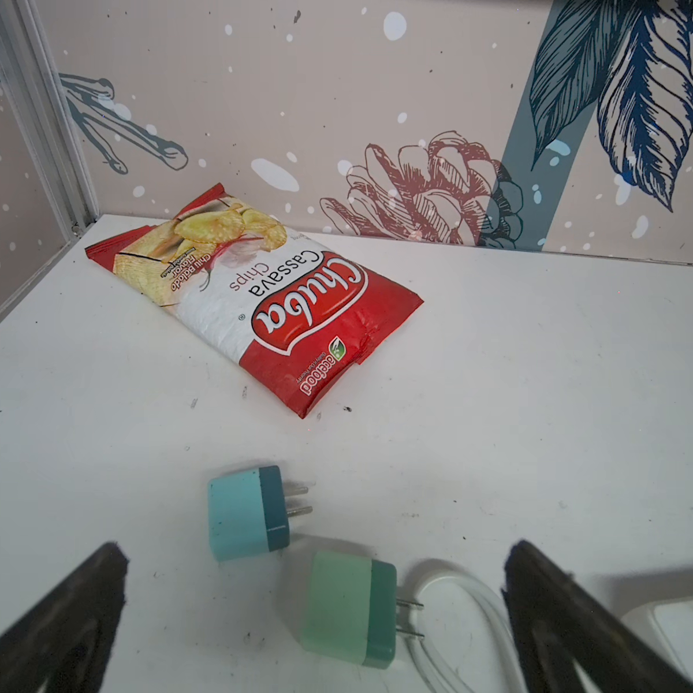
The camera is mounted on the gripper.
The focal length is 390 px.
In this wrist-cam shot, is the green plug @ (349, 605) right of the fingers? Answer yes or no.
Yes.

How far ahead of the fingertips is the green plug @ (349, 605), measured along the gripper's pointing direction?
About 6 cm, forward only.

